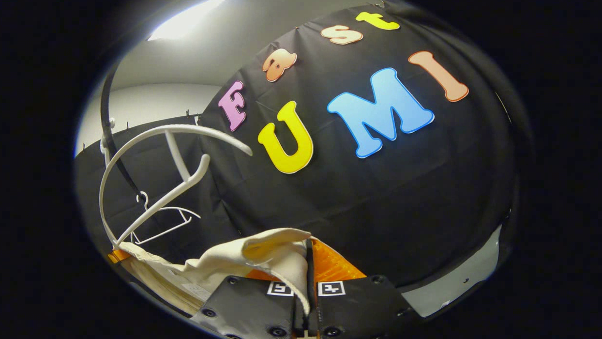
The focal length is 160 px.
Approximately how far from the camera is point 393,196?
0.475 m

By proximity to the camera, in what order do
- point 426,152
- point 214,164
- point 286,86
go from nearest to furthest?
point 426,152 < point 286,86 < point 214,164

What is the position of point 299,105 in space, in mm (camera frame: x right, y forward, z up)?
(-9, 622, 316)

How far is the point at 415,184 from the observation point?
1.418ft

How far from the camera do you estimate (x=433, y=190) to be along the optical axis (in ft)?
1.308

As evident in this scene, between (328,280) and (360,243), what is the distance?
585 millimetres

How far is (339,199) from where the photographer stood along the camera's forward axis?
0.568 meters

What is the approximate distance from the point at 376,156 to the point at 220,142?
0.887 meters

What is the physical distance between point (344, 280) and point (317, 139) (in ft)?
1.865

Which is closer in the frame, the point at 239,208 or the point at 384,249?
the point at 384,249

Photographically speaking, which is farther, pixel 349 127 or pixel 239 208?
pixel 239 208

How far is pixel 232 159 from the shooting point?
849mm

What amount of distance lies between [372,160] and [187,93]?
8.263 ft

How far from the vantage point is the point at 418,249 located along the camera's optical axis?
42.6cm

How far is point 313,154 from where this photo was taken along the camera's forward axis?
1.992 feet

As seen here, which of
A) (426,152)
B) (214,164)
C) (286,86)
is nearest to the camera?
(426,152)

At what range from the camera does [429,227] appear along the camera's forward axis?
405 mm

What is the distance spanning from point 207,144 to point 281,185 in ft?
2.342

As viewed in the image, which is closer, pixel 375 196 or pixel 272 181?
pixel 375 196

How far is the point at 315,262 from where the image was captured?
9.7 centimetres

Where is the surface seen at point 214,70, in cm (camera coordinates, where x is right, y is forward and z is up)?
(-130.5, 157.1, 166.6)

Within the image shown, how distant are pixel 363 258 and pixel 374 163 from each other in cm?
47.2

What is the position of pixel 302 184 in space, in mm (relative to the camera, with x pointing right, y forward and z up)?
(5, 639, -69)
